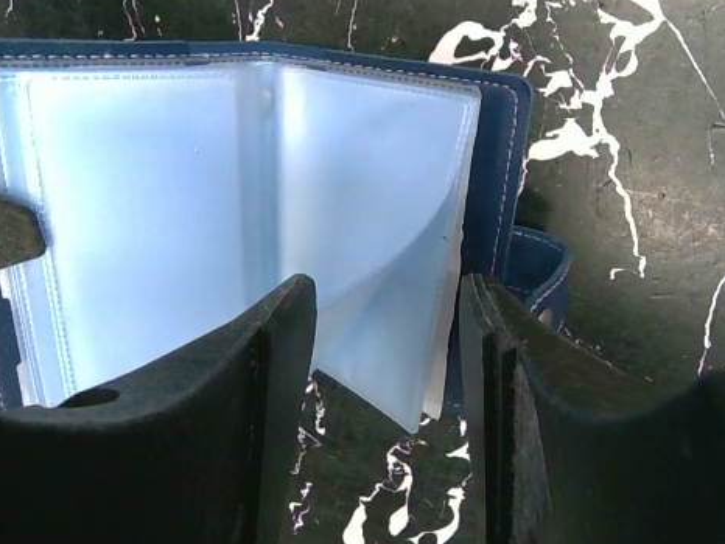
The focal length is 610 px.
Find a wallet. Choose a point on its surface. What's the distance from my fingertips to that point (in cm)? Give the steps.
Where the fingertips would meet: pixel (386, 286), depth ≈ 14.9 cm
Wallet: pixel (192, 176), depth ≈ 15.5 cm
Forward = object depth - fingertip depth = 15.5 - 14.9 = 0.6 cm
Right of the fingertips ≈ -5.0 cm
Down from the fingertips ≈ -2.7 cm
Total distance = √(forward² + right² + down²) = √(0.6² + (-5.0)² + (-2.7)²) = 5.7 cm
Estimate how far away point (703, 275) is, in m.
0.180
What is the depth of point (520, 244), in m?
0.169
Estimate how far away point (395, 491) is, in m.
0.225
